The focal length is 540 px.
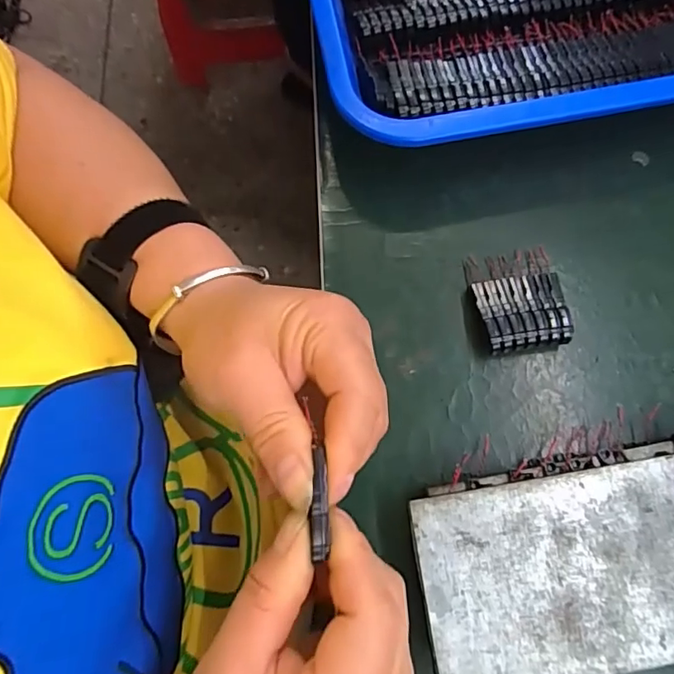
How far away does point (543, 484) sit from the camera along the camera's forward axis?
236 millimetres

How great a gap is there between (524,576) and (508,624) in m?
0.02

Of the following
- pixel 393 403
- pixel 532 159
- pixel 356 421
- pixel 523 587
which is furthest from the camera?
pixel 532 159

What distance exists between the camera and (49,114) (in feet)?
1.00

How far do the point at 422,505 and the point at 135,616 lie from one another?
0.12 m

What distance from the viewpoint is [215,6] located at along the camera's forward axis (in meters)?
1.37

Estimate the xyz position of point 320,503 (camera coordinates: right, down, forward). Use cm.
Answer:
(-0.4, 5.7, 19.0)

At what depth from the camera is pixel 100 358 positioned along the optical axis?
0.24 metres

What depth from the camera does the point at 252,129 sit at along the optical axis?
4.162 ft

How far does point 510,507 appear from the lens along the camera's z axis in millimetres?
234

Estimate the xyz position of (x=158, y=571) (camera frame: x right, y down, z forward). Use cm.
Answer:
(-7.6, 10.1, 24.8)

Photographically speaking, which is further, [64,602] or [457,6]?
[457,6]

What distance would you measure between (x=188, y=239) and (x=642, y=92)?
0.25 metres

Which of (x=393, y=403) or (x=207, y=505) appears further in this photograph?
(x=207, y=505)

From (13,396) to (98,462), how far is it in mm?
42

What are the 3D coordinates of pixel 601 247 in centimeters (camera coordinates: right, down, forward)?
(15.2, -5.2, 29.3)

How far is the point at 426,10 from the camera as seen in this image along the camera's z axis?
0.30 m

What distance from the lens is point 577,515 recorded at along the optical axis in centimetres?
23.2

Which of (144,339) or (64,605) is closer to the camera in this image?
(64,605)

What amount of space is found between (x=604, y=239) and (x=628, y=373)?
78 mm

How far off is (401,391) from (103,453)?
137mm

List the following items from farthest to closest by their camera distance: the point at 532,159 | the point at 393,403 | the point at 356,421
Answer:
the point at 532,159
the point at 393,403
the point at 356,421

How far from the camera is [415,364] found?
281 millimetres
